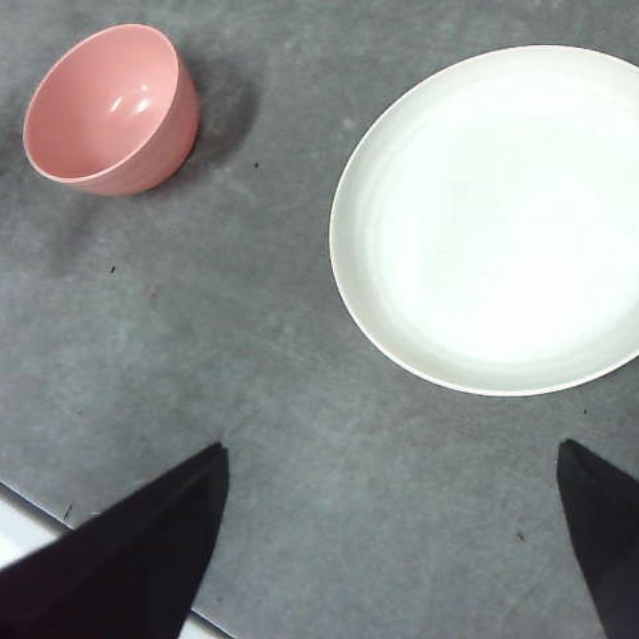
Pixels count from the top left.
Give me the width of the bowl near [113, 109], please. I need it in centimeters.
Side to side, the width of the bowl near [113, 109] is about 11.8 centimeters.
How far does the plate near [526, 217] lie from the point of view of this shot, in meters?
The z-distance from the camera to the plate near [526, 217] is 0.337 meters.
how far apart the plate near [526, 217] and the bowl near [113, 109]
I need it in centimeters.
The distance separating the plate near [526, 217] and the bowl near [113, 109] is roughly 31.3 centimeters.
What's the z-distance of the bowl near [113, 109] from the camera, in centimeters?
The distance between the lens and the bowl near [113, 109] is 44.2 centimeters.
